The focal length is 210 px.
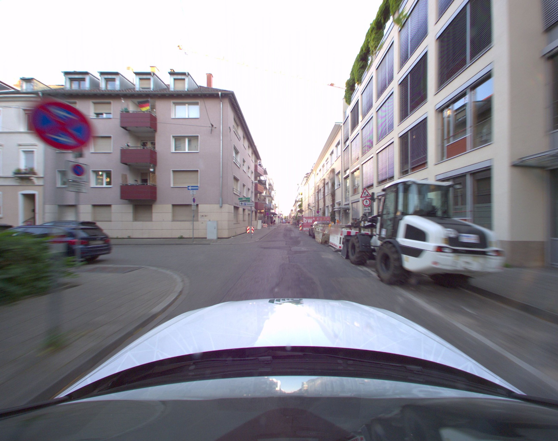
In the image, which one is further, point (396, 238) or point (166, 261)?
point (166, 261)

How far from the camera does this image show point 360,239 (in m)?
6.81

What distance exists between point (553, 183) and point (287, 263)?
8.66 metres

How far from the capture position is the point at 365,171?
1813 cm

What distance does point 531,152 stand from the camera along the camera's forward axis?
6.46 m

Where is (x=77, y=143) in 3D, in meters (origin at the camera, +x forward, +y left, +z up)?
(2.66, 2.62, 0.96)

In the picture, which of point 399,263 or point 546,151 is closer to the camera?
point 399,263

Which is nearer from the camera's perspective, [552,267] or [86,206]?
[552,267]

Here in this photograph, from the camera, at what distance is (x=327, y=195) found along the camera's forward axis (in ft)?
116

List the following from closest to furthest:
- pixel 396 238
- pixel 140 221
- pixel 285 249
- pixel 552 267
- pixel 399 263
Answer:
1. pixel 399 263
2. pixel 396 238
3. pixel 552 267
4. pixel 285 249
5. pixel 140 221

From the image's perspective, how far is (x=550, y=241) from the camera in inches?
250

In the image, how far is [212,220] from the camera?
54.9 ft

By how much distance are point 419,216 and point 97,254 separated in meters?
10.5

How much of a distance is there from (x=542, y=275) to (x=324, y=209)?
103 feet

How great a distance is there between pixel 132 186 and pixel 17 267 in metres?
14.3

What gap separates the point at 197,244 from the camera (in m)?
14.2

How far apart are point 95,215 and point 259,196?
23.9 metres

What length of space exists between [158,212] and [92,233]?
9.55 metres

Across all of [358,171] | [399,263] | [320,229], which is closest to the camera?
[399,263]

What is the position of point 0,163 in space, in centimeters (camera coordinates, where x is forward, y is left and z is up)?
(1726, 2332, 454)

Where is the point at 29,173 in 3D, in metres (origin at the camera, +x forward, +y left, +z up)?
(17.24, 20.92, 3.76)

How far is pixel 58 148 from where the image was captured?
8.19ft

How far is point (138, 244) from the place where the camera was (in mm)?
14424
